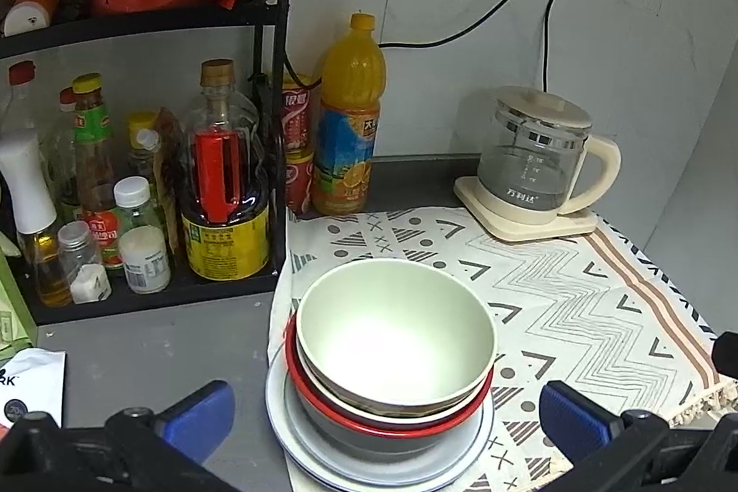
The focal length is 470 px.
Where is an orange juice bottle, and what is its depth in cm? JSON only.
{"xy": [353, 80], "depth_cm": 52.1}
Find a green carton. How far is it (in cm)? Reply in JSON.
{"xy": [6, 329], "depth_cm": 35.3}
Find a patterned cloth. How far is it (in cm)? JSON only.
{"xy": [585, 311], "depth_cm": 56.8}
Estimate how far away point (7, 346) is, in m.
0.364
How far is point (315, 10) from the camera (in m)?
0.516
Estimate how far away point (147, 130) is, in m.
0.393
